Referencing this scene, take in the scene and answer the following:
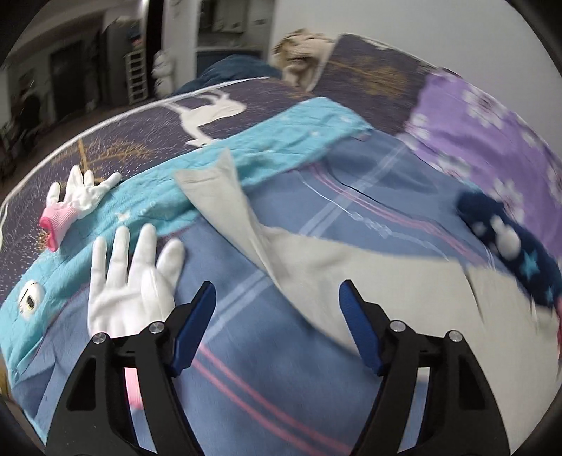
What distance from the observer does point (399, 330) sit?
0.219 feet

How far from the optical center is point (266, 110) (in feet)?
1.541

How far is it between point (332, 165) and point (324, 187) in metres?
0.068

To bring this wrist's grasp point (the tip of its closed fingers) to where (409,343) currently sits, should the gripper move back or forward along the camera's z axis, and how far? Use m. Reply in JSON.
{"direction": "back", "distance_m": 0.071}

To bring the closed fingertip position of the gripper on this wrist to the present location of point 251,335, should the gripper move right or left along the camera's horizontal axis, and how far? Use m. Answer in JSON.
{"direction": "left", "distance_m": 0.023}

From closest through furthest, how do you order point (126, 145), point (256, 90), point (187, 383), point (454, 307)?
point (187, 383) → point (454, 307) → point (126, 145) → point (256, 90)

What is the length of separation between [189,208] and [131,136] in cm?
23.5

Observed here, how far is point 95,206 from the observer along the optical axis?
0.641 feet

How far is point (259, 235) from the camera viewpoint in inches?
9.20

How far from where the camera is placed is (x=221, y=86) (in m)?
0.527

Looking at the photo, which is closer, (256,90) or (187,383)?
(187,383)

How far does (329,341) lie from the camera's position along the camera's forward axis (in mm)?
174

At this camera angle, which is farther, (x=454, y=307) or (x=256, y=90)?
(x=256, y=90)

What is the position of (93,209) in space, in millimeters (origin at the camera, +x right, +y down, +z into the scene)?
(-230, -24, 195)

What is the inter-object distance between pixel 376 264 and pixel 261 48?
331.5 centimetres

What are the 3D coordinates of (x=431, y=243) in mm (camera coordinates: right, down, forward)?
(230, 23, 268)

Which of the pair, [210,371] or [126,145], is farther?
[126,145]

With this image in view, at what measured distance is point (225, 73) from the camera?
71.1cm

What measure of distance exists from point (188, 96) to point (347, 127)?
419 mm

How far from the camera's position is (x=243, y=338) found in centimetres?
16.5

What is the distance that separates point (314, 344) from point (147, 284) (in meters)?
0.153

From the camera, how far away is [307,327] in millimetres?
182

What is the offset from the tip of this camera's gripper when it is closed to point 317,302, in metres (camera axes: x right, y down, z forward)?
(0.037, 0.037, 0.069)

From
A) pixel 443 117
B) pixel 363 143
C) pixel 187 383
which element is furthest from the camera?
pixel 443 117

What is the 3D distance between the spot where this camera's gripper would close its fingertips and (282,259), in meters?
0.101

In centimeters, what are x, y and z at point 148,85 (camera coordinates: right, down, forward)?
(-197.0, -217.5, 229.7)

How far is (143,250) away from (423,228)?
0.384 meters
